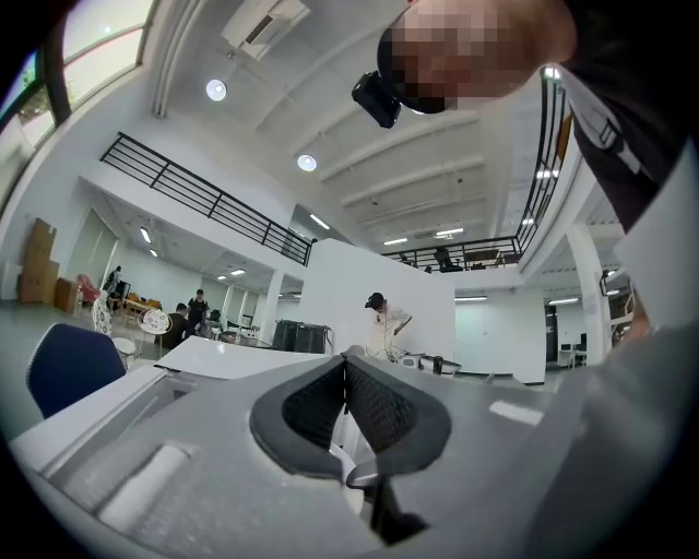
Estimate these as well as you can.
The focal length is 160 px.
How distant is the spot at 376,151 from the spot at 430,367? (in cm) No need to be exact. roughly 500 cm
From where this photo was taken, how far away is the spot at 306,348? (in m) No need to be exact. roughly 3.02 m
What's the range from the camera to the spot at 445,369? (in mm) roughly 1339 mm
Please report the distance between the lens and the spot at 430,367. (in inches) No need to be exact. roughly 53 in
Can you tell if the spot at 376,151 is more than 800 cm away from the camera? no
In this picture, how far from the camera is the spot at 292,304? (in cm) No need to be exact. roughly 561 cm
